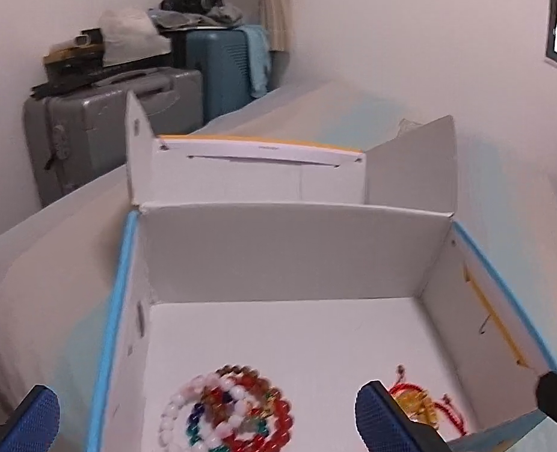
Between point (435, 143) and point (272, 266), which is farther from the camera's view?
point (435, 143)

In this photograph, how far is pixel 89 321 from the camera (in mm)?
335

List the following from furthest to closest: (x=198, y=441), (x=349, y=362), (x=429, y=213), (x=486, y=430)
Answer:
(x=429, y=213)
(x=349, y=362)
(x=198, y=441)
(x=486, y=430)

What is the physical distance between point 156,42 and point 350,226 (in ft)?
2.534

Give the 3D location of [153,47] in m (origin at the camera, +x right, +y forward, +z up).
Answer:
(-0.294, 0.839, 0.472)

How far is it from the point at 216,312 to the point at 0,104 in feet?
2.483

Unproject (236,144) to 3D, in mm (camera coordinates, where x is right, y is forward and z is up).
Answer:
(-60, 546, 123)

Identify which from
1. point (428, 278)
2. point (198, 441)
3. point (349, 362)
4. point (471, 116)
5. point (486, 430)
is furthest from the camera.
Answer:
point (471, 116)

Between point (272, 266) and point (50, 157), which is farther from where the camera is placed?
point (50, 157)

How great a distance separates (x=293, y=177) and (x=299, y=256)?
22.7 cm

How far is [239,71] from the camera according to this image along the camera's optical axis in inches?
43.79

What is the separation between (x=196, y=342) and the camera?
0.331m

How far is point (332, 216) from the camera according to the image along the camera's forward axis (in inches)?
13.75

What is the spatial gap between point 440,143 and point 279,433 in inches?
14.07

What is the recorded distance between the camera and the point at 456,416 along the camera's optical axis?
0.971 ft

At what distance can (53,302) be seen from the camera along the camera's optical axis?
0.344 m

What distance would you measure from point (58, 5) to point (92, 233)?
724 millimetres

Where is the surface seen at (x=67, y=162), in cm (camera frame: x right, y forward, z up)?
(-45.6, 72.0, 15.8)

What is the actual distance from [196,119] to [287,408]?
889 mm

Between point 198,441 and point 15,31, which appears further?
point 15,31

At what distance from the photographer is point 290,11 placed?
1.210 m

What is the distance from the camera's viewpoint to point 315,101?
1.143m

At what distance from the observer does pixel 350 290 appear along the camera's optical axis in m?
0.406
